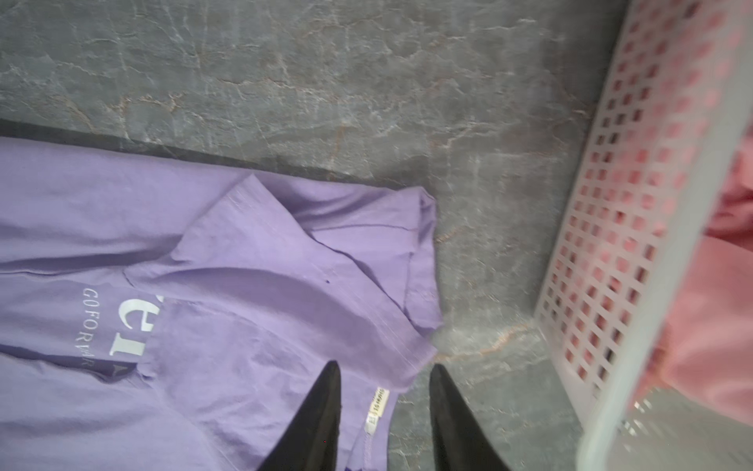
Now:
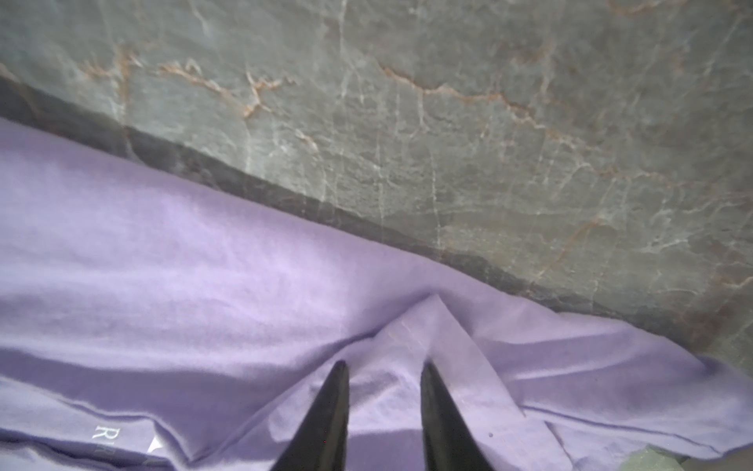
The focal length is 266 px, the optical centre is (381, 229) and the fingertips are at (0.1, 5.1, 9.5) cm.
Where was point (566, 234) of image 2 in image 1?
[333, 135]
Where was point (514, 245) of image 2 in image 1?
[310, 147]
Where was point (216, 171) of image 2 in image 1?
[163, 138]
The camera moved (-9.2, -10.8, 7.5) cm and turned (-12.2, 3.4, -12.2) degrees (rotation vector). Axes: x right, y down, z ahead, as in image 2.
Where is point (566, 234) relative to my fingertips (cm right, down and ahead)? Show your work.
Match in image 1: (333, 135)
Lens distortion: small
With the camera's turn undone = (333, 135) rotated by (12.2, -3.4, 12.2) degrees = (340, 53)
Parallax in x = 340 - 566 = -226 px
Pixels from centre = 340 - 381 = -41 px
Depth = (focal length * move right - pixels from centre * move ahead) / parallax = (266 * (-9.2) - (-41) * 7.5) / (-226) = (-2447.2 - (-307.5)) / (-226) = -2139.7 / (-226) = 9.5 cm
Right of the camera = (x - centre x) * depth / focal length = (566 - 381) * 9.5 / 266 = 6.6 cm
Down from the camera = (y - centre y) * depth / focal length = (234 - 229) * 9.5 / 266 = 0.2 cm
From the fingertips = (right, down, depth) - fingertips = (6.6, 0.2, 9.5) - (0.1, 5.1, 9.5) = (6.5, -4.9, 0.0) cm
Would the fingertips close on that exact spot? no
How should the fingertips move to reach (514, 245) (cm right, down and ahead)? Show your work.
Match in image 1: (310, 147)
Lens distortion: small
With the camera's turn undone = (310, 147) rotated by (12.2, -3.4, 12.2) degrees = (312, 61)
Parallax in x = 312 - 514 = -202 px
Pixels from centre = 312 - 381 = -69 px
Depth = (focal length * move right - pixels from centre * move ahead) / parallax = (266 * (-9.2) - (-69) * 7.5) / (-202) = (-2447.2 - (-517.5)) / (-202) = -1929.7 / (-202) = 9.6 cm
Right of the camera = (x - centre x) * depth / focal length = (514 - 381) * 9.6 / 266 = 4.8 cm
Down from the camera = (y - centre y) * depth / focal length = (245 - 229) * 9.6 / 266 = 0.6 cm
From the fingertips = (right, down, depth) - fingertips = (4.8, 0.6, 9.6) - (0.1, 5.1, 9.5) = (4.7, -4.5, 0.1) cm
Would the fingertips close on that exact spot? no
